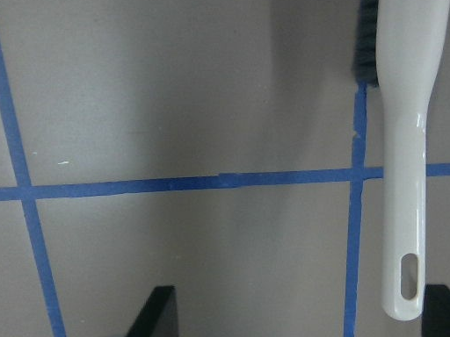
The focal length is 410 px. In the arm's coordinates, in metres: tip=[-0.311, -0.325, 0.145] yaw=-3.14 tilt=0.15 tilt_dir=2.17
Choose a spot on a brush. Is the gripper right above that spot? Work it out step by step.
Brush: pixel (403, 19)
Going straight down, the gripper lands at: (271, 182)
Gap right in the image ≈ 0.069 m
Gap up in the image ≈ 0.105 m
Image right, in the arm's axes = (cos(yaw), sin(yaw)) = (cos(-3.14), sin(-3.14)) = (-1.000, -0.002)
Image up, in the arm's axes = (-sin(yaw), cos(yaw)) = (0.002, -1.000)
Move = gap right · image right + gap up · image up = 0.069 · (-1.000, -0.002) + 0.105 · (0.002, -1.000) = (-0.069, -0.105) m
New position = tip + move = (-0.311, -0.325) + (-0.069, -0.105) = (-0.380, -0.430) m
Length of the move = √((-0.069)² + (-0.105)²) = 0.126 m
Lined up (within 0.02 m)? 0.126 ≥ 0.02, so no
